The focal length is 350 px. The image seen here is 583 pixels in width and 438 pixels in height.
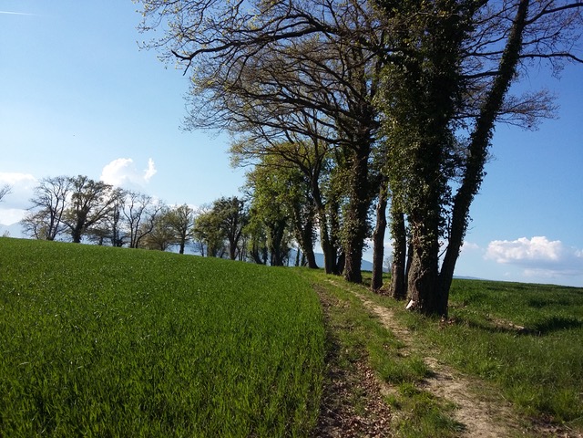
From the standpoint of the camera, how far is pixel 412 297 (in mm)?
11219

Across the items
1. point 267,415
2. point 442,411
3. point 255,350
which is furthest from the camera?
point 255,350

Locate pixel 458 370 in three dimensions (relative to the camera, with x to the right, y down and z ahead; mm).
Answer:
(3072, 2787, 6508)

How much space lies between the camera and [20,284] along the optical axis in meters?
10.0

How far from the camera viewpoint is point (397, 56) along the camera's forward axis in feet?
39.1

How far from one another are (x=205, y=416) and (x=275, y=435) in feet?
2.66

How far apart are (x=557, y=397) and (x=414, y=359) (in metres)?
2.30

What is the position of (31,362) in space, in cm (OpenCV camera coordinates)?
(-346, 191, 471)

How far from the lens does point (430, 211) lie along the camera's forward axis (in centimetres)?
1093

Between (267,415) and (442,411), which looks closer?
(267,415)

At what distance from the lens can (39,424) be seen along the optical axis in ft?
11.4

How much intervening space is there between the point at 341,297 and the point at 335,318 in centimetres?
407

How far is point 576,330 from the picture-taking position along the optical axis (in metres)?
9.29

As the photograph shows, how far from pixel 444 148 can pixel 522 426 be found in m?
8.41

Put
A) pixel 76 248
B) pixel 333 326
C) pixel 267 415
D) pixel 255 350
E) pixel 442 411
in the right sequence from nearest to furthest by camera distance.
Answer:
pixel 267 415 < pixel 442 411 < pixel 255 350 < pixel 333 326 < pixel 76 248

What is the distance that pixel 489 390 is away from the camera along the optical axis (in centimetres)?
561

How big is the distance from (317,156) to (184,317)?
20269 millimetres

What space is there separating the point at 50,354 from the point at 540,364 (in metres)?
7.96

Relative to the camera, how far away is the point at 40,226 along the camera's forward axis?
70.1m

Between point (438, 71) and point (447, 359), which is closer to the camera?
point (447, 359)

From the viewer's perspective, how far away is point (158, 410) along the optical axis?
400cm

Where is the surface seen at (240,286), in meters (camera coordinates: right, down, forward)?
(-2.02, 2.67, 14.12)
